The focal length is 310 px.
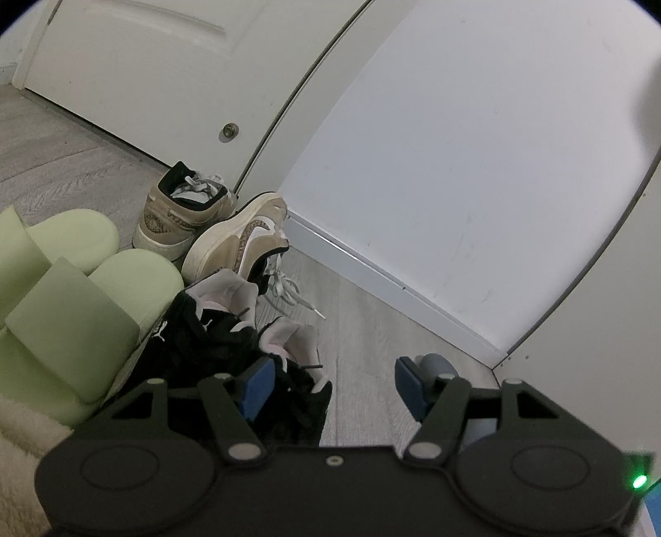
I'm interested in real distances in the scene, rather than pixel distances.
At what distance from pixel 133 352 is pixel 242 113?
44.8 centimetres

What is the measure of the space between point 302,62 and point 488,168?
400mm

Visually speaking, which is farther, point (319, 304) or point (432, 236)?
point (432, 236)

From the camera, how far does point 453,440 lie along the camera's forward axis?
60 mm

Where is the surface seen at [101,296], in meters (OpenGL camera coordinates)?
(-0.176, -0.009, -0.178)

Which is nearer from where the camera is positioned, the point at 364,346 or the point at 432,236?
the point at 364,346

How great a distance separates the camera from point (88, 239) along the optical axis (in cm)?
24.9

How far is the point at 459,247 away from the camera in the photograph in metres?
0.603

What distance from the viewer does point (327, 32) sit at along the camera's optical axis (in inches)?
15.65

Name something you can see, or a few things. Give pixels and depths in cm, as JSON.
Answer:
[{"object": "baseboard", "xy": [372, 281], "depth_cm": 63.6}, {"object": "white door", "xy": [145, 62], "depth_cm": 39.6}, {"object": "black sneakers", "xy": [215, 335], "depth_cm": 21.2}]

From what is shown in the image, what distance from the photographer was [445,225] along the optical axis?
0.580 meters

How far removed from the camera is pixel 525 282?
2.103ft

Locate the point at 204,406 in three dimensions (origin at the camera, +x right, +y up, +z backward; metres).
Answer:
(-0.037, -0.034, -0.075)

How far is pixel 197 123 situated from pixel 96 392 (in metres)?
0.503

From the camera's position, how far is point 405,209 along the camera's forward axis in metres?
0.567

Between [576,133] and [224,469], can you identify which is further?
[576,133]

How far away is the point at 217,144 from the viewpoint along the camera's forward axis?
1.624 feet

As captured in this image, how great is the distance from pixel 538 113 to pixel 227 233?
2.028 feet
